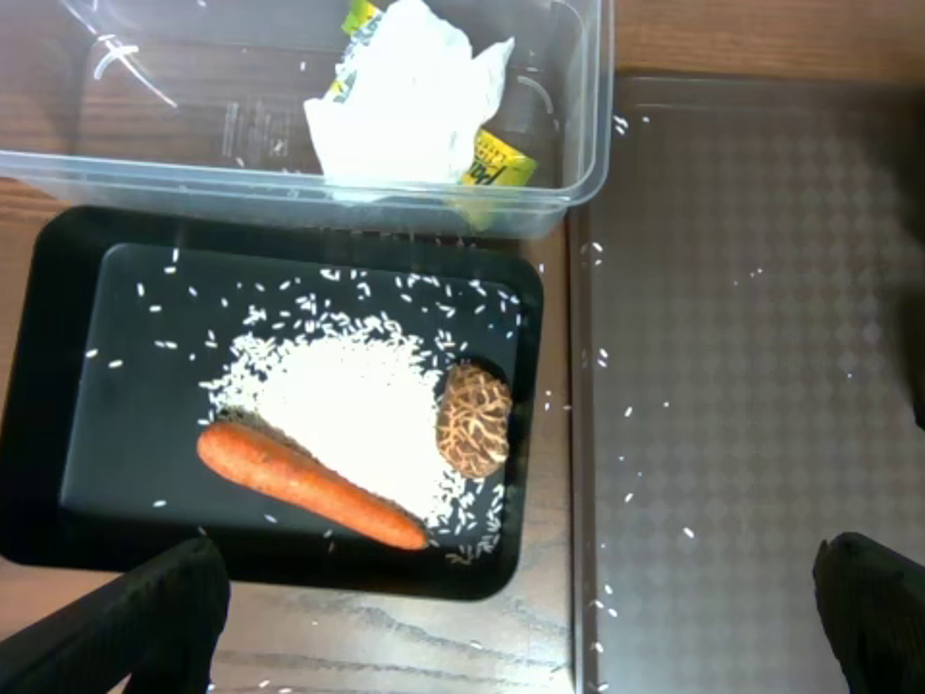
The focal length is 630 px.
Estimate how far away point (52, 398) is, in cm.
34.4
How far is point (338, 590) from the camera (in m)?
0.33
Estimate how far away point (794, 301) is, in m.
0.39
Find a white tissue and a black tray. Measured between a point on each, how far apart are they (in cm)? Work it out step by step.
White tissue: at (392, 135), depth ~ 34.2 cm
Black tray: at (101, 427), depth ~ 35.5 cm
Gap in the image plane ~ 23.4 cm
Depth gap = 35.5 - 34.2 = 1.3 cm
Distance = sqrt(gap in the image plane**2 + depth gap**2) = sqrt(23.4**2 + 1.3**2) = 23.4 cm
